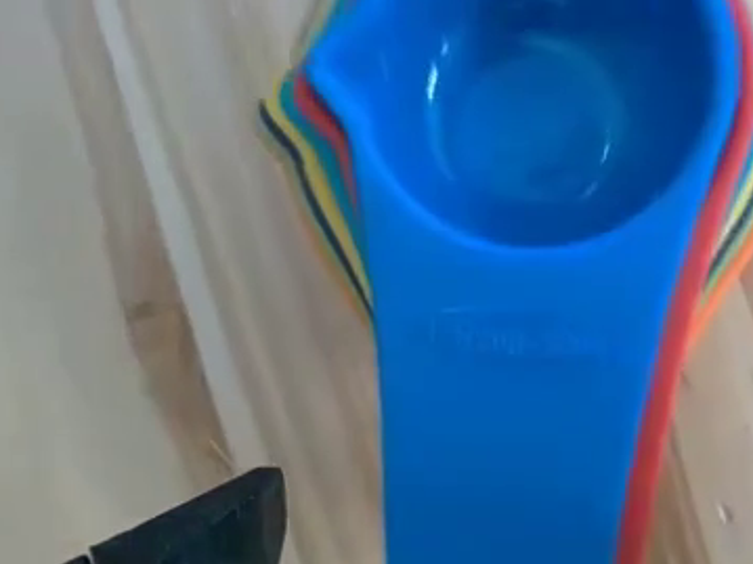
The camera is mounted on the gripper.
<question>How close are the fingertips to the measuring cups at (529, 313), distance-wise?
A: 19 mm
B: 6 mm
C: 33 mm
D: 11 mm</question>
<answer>C: 33 mm</answer>
